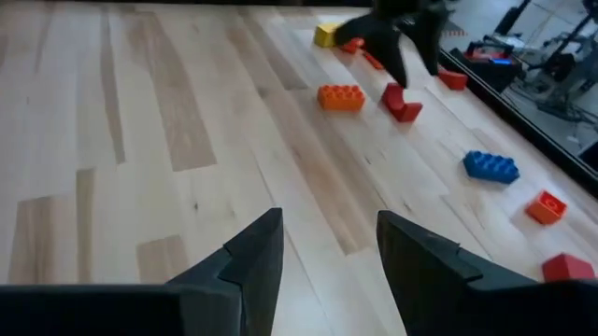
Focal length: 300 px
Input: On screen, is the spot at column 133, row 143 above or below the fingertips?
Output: Above.
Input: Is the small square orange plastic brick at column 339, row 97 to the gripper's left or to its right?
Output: Right.
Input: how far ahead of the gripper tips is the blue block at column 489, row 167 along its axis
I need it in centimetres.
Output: 28.5 cm.
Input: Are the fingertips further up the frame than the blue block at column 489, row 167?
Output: No.
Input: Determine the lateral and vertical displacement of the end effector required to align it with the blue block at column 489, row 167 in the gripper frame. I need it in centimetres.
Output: Right 23.6 cm; down 8.7 cm.
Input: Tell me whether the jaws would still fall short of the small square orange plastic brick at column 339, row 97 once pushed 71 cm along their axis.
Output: No.
